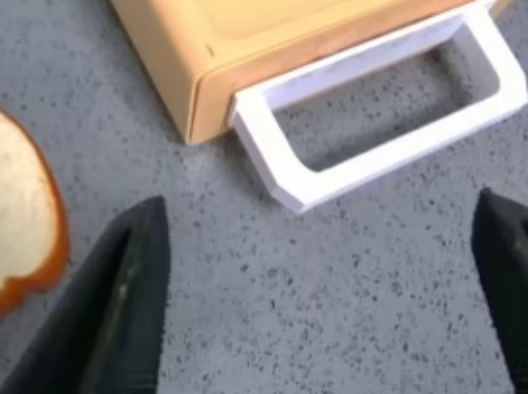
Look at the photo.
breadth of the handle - 6 centimetres.
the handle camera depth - 28 centimetres.
